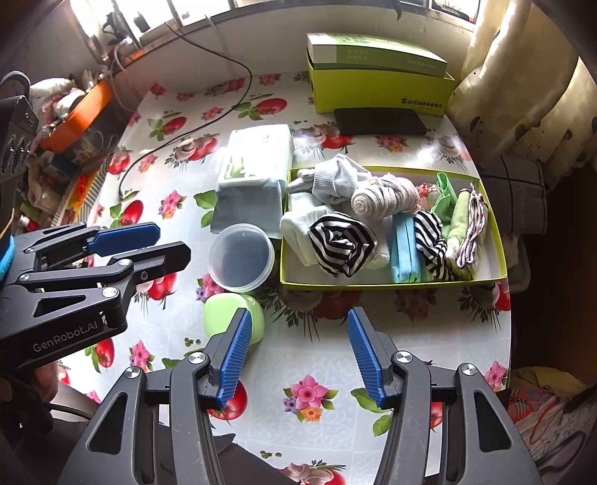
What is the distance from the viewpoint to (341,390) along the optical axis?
218 millimetres

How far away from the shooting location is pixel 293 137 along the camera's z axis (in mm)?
358

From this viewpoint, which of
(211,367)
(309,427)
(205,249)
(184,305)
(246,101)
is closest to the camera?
(211,367)

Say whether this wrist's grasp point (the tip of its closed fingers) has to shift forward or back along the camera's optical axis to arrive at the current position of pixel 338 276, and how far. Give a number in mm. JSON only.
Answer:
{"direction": "forward", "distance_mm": 101}

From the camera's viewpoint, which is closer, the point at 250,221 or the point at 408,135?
the point at 250,221

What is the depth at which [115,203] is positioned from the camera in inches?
14.71

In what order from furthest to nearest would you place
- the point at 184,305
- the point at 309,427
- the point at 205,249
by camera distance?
the point at 205,249 → the point at 184,305 → the point at 309,427

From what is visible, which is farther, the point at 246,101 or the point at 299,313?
the point at 246,101

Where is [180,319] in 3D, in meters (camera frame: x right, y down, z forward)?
(-0.159, 0.088, 0.270)

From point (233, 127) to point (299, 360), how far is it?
424 mm

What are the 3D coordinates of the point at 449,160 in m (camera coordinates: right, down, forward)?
(0.257, -0.158, 0.306)

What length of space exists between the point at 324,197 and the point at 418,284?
0.463 ft

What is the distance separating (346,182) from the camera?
24.3 centimetres

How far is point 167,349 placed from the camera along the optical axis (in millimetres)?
257

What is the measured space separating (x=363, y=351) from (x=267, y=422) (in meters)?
0.206

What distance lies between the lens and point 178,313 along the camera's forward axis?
0.273m

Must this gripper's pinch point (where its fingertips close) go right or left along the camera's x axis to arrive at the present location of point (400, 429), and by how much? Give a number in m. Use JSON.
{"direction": "right", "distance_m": 0.027}

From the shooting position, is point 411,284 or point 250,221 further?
point 250,221

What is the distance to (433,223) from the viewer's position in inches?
8.94

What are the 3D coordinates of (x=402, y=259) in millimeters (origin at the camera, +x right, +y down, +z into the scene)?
(109, 7, 222)

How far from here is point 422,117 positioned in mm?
351

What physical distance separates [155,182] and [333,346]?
0.423m

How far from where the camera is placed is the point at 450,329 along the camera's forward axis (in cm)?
22.1

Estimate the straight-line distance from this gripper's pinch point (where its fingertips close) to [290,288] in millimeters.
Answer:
114

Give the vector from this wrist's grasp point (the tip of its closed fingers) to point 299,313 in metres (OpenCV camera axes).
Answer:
(0.001, 0.031, 0.126)

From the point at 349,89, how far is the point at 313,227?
29.0 cm

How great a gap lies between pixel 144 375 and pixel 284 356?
19.4cm
